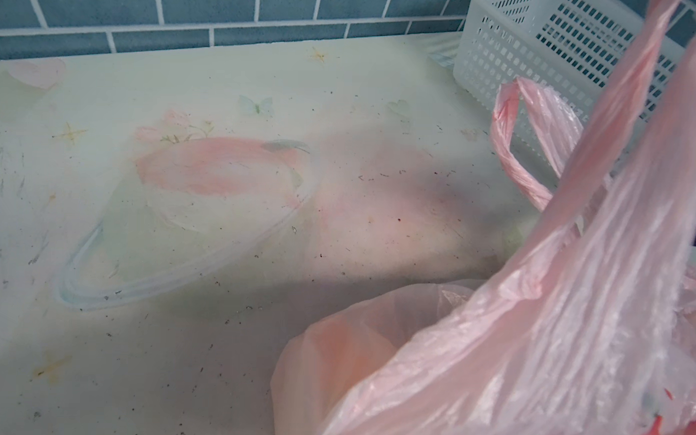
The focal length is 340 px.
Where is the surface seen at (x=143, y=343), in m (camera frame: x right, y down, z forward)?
(-0.152, 0.087, 0.225)

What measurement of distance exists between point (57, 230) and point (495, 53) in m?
0.518

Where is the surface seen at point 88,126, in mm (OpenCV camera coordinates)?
(-256, -83, 316)

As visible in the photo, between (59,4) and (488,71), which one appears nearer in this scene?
(59,4)

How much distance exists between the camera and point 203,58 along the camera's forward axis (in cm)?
41.7

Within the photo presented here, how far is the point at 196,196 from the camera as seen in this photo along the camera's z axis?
12.08 inches

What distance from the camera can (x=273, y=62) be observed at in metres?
0.452

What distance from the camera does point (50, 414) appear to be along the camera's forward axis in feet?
0.607

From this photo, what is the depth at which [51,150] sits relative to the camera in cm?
28.9

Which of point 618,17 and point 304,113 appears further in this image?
point 618,17

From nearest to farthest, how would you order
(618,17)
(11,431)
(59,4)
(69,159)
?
1. (11,431)
2. (69,159)
3. (59,4)
4. (618,17)

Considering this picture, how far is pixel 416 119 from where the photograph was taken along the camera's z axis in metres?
0.472

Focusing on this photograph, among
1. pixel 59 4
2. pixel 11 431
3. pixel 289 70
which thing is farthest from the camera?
pixel 289 70

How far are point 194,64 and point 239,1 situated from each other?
0.101m

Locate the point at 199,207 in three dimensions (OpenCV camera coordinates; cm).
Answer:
(-13.9, -0.8, 30.2)

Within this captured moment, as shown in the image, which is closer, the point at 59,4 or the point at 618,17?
the point at 59,4

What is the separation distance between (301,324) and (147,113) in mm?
264

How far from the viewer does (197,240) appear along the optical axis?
28.3 cm

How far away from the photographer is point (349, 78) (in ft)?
1.578

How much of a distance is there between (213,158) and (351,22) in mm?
342

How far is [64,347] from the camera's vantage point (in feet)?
0.681

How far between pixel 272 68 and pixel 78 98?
0.219 metres

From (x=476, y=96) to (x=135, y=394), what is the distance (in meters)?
0.537
